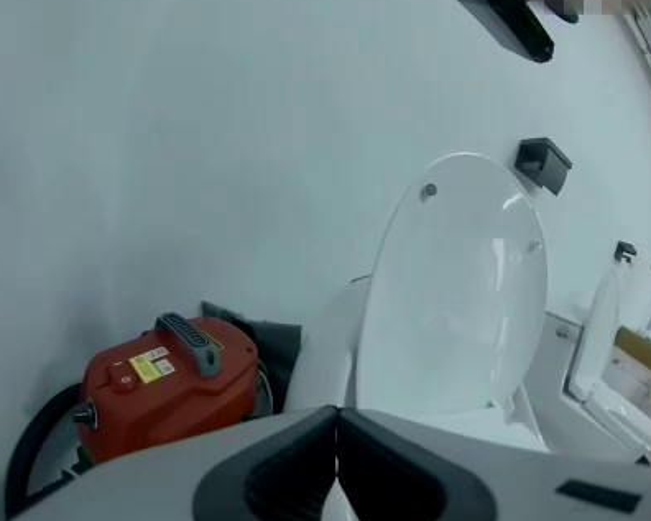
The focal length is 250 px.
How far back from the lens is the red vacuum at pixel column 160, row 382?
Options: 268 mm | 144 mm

268 mm

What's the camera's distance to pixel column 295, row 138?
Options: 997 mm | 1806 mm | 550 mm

550 mm

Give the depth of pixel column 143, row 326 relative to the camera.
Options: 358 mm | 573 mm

573 mm

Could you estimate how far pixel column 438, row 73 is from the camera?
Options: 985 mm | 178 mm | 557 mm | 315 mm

557 mm

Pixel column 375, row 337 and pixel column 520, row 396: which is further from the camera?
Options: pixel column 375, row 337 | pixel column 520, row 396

pixel column 520, row 396

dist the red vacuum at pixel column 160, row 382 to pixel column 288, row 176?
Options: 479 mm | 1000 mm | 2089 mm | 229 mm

479 mm

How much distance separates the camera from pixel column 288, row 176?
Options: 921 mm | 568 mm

568 mm

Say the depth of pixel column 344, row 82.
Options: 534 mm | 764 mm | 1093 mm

534 mm

